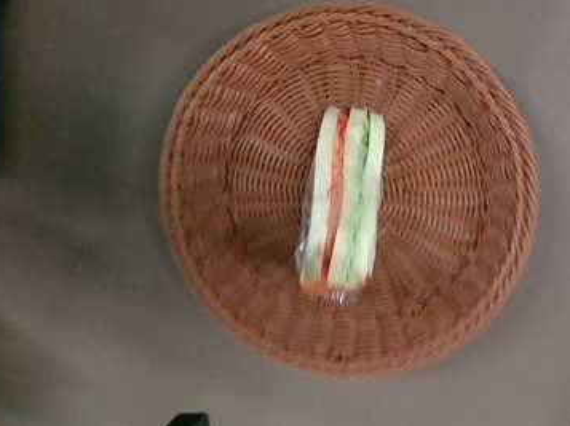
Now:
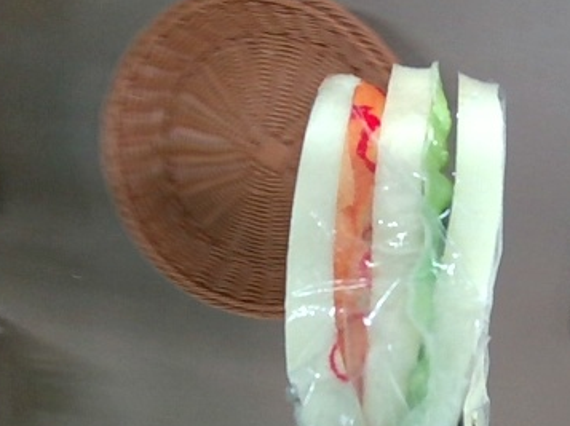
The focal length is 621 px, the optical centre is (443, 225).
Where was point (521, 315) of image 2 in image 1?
[564, 415]
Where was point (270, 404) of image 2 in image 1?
out of view
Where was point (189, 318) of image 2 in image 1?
[199, 341]
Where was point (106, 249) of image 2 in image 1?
[123, 244]
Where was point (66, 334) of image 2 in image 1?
[46, 326]
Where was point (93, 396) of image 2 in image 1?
[59, 402]
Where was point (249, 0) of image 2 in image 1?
[384, 26]
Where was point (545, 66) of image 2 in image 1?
out of view
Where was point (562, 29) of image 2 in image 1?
out of view
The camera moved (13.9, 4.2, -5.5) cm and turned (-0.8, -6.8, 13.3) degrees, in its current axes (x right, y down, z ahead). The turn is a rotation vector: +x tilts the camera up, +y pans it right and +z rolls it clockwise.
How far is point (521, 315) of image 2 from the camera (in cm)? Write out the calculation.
Match in image 1: (564, 415)
Lens distortion: small
Corrected for the turn = (564, 415) rotated by (0.8, 6.8, -13.3) degrees = (683, 370)
Disparity in x = 683 − 521 = 162 px
Pixels from centre = 683 − 443 = 240 px
Depth = (focal length × move right − pixels from centre × move ahead) / disparity = (621 × 13.9 − 240 × (-5.5)) / 162 = (8631.9 − (-1320)) / 162 = 9951.9 / 162 = 61.4 cm
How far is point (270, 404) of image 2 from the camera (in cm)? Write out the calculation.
Match in image 1: out of view, so can't triangulate
Depth ≈ 65.8 cm
